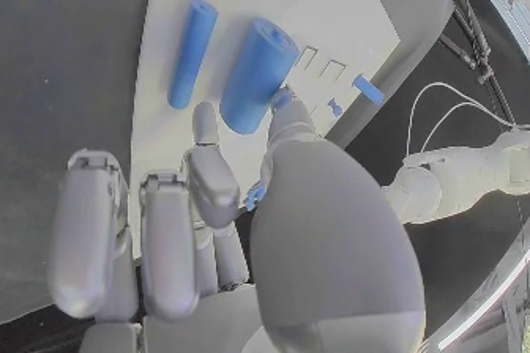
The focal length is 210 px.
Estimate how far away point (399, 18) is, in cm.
23.7
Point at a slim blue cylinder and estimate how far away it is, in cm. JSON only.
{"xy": [201, 21], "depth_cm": 8.6}
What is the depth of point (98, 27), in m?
0.074
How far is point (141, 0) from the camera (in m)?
0.079
